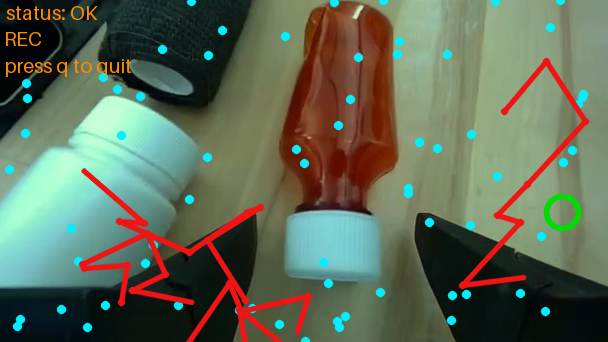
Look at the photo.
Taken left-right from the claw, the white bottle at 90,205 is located 6.8 cm left.
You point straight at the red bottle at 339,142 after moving 0.1 cm right and 3.0 cm up.
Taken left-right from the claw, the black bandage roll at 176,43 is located 5.7 cm left.
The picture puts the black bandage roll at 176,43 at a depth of 11.1 cm.
